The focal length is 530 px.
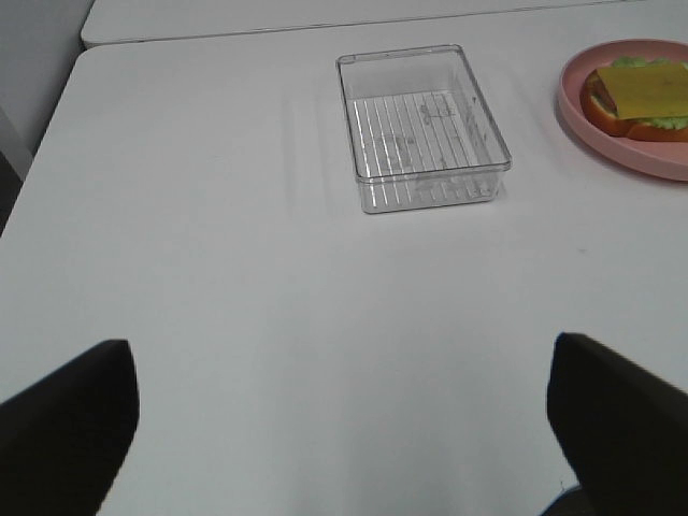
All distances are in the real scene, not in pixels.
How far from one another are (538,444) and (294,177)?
0.310m

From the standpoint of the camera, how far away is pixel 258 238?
47.0cm

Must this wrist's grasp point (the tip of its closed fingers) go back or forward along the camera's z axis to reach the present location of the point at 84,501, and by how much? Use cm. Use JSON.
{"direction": "back", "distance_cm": 2.2}

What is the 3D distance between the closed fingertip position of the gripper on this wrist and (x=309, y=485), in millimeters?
247

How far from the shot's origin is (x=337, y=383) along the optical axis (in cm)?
37.7

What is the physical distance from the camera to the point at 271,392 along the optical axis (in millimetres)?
374

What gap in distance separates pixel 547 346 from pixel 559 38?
43.2 cm

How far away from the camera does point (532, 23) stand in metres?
0.678

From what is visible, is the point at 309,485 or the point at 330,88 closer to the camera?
the point at 309,485

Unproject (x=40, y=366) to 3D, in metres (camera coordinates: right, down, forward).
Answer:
(-0.223, 0.097, 0.396)

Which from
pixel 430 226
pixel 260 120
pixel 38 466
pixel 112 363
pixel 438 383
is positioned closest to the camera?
pixel 38 466

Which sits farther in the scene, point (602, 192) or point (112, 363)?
point (602, 192)

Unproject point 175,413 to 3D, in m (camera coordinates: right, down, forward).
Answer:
(-0.114, 0.123, 0.368)

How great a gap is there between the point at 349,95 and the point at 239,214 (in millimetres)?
202

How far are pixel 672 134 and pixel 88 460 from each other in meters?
0.565

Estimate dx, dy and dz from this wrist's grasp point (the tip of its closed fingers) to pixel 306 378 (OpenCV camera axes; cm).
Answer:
(-2.5, 7.2, 25.9)

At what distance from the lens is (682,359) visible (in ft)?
1.238

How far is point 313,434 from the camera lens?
0.354 meters

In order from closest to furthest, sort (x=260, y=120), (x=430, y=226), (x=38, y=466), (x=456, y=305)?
(x=38, y=466) → (x=456, y=305) → (x=430, y=226) → (x=260, y=120)

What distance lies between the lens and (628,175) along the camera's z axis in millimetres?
499

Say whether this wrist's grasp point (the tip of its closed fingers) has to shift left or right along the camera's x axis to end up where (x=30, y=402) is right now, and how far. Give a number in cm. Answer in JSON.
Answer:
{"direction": "left", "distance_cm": 5.1}

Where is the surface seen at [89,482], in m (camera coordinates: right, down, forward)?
(-0.047, 0.046, 0.100)

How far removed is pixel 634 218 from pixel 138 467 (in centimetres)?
43.6

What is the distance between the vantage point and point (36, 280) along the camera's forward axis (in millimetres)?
449

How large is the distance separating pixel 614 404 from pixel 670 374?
13.13 inches

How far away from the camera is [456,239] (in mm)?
460

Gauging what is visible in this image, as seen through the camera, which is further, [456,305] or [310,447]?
[456,305]
